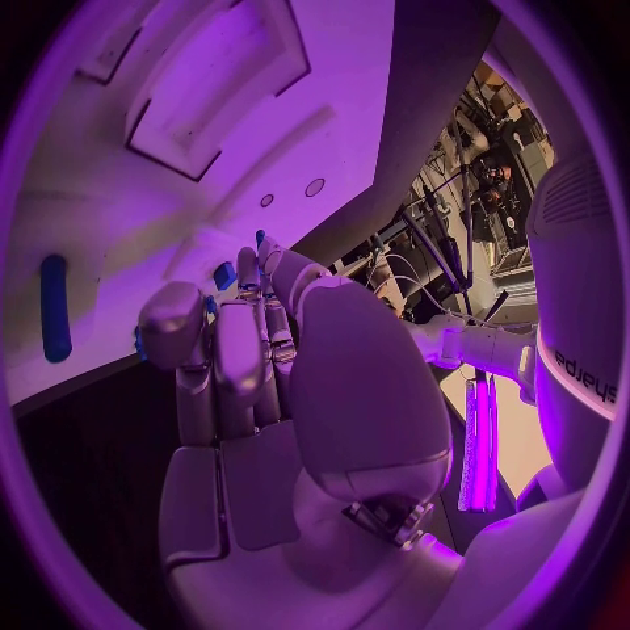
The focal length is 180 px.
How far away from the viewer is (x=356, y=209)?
29.5cm

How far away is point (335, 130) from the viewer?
107 millimetres

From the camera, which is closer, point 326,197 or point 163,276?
point 163,276

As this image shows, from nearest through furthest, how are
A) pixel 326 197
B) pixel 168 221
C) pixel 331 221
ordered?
pixel 168 221 < pixel 326 197 < pixel 331 221

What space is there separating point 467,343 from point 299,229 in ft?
1.523

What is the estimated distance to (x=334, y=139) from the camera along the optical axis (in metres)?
0.115

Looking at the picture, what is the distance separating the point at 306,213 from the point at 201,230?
0.407ft

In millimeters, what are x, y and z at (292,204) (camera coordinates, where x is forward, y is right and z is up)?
(164, -18, 89)

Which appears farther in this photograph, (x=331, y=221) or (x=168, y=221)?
(x=331, y=221)

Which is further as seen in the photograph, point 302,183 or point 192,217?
point 302,183

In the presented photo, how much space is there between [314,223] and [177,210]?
0.188 metres

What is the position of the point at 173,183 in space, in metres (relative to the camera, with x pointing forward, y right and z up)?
(0.072, -0.077, 0.060)

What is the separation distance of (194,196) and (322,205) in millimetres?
154

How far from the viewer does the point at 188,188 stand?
8.2 centimetres

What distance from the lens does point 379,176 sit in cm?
22.2

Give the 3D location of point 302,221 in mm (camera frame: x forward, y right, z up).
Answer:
(215, -10, 97)

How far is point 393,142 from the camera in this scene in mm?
155

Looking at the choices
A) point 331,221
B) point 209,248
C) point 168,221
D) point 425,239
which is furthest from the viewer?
point 425,239

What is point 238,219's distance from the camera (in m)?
0.135

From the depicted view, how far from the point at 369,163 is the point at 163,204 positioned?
0.680ft

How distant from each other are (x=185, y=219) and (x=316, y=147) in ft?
0.350

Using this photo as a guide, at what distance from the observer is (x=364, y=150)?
0.146m

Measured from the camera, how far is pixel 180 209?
8.9cm
